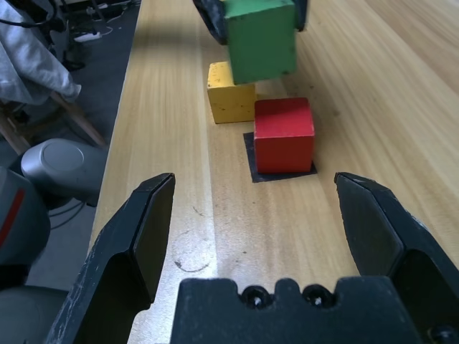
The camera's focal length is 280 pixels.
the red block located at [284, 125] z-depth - 8 inches
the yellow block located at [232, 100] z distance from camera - 9 inches
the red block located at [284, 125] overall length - 2 inches
